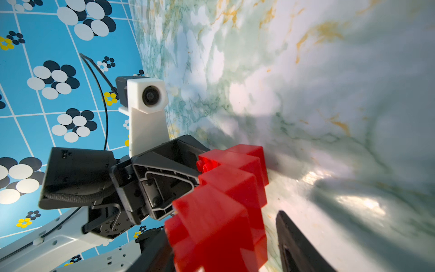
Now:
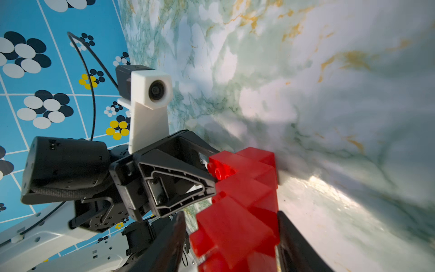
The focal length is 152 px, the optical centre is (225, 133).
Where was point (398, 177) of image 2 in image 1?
[390, 158]
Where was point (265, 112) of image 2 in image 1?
[252, 104]
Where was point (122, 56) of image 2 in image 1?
[138, 74]
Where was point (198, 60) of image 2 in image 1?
[193, 64]
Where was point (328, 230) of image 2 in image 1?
[325, 230]
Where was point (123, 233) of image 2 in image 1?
[136, 241]
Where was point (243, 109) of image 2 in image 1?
[233, 105]
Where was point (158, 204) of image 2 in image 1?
[153, 206]
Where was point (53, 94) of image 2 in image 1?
[80, 112]
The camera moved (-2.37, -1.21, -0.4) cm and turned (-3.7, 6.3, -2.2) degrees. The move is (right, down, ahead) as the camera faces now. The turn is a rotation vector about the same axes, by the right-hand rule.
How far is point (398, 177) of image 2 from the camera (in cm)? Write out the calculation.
Match in image 1: (390, 158)
Lens distortion: small
Without the rotation = (390, 158) rotated by (3.7, -6.3, 2.2) degrees = (355, 151)
Disparity in x = 355 - 398 = -43 px
Pixels from centre = 355 - 225 = 130 px
Depth = (focal length * move right - pixels from centre * move ahead) / disparity = (152 * (-2.37) - 130 * (-0.4)) / (-43) = (-360.24 - (-52)) / (-43) = -308.24 / (-43) = 7.2 cm
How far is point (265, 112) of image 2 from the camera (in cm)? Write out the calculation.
Match in image 1: (252, 104)
Lens distortion: small
Without the rotation = (252, 104) rotated by (3.7, -6.3, 2.2) degrees = (237, 95)
Disparity in x = 237 - 265 = -28 px
Pixels from centre = 237 - 225 = 12 px
Depth = (focal length * move right - pixels from centre * move ahead) / disparity = (152 * (-2.37) - 12 * (-0.4)) / (-28) = (-360.24 - (-4.8)) / (-28) = -355.44 / (-28) = 12.7 cm
